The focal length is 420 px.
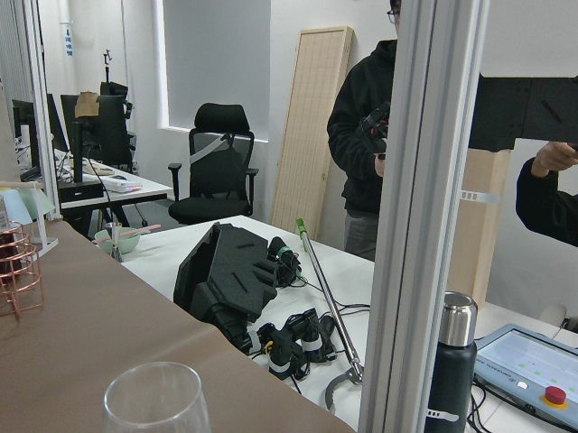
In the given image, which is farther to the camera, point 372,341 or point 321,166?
point 321,166

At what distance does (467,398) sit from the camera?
0.569 m

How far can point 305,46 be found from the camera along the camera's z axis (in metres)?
2.787

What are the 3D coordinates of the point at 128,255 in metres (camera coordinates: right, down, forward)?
(-0.499, 0.126, 1.292)

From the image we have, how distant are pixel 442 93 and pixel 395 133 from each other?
0.168 feet

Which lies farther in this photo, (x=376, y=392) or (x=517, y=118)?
(x=517, y=118)

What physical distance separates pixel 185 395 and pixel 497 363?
0.681 meters

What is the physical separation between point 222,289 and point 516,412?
554 mm

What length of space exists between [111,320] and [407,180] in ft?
1.975

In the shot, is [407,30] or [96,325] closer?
[407,30]

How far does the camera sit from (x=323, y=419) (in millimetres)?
527

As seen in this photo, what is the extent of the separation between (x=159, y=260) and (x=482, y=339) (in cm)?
90.3

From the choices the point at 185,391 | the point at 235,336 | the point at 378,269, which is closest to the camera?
the point at 185,391

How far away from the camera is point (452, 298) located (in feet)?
1.826

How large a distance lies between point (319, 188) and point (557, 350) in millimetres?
1994

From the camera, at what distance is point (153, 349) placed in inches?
26.02

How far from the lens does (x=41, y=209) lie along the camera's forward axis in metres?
1.022

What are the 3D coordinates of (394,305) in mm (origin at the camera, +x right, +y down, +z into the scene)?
(99, 86, 397)

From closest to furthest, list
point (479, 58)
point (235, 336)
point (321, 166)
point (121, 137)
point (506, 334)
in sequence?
point (479, 58)
point (235, 336)
point (506, 334)
point (121, 137)
point (321, 166)

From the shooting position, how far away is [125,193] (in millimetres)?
2077

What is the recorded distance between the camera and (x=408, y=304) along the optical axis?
386 mm

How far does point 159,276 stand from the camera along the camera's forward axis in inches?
45.64

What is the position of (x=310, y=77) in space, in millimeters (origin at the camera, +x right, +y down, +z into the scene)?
(133, -916, 2768)
